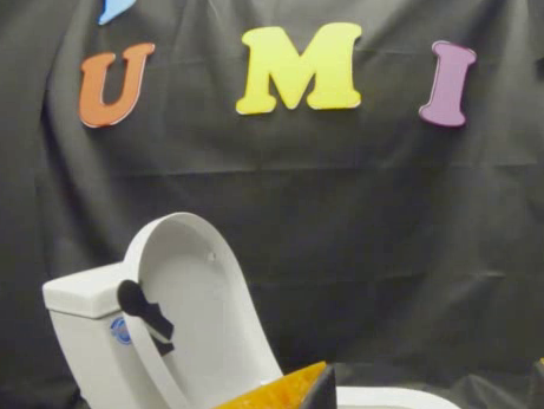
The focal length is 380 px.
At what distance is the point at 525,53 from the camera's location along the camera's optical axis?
918 mm

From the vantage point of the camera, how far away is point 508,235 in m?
1.04

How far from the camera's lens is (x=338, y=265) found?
1239 mm

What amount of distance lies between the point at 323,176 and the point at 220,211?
1.222ft

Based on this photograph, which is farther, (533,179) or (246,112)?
(246,112)

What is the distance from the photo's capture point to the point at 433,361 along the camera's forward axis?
1179 mm

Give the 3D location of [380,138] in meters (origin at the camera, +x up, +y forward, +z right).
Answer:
(0.238, 1.147, 0.332)

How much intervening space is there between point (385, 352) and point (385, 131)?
885mm

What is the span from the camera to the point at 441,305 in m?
1.17

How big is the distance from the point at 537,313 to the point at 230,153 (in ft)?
3.90

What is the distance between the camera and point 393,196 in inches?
46.14

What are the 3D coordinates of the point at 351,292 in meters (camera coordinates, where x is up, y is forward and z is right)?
(-0.341, 1.242, 0.257)

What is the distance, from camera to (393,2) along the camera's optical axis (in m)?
1.06

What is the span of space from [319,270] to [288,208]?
0.832 ft

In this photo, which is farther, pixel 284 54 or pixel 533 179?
pixel 284 54

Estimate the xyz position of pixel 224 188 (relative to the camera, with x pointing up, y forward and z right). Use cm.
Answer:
(6.0, 126.8, -16.2)

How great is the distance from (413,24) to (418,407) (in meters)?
1.24

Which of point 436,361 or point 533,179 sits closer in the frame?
point 533,179

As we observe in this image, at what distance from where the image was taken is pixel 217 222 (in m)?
1.29

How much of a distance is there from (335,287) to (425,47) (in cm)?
96.3

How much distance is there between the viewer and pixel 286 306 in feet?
4.24
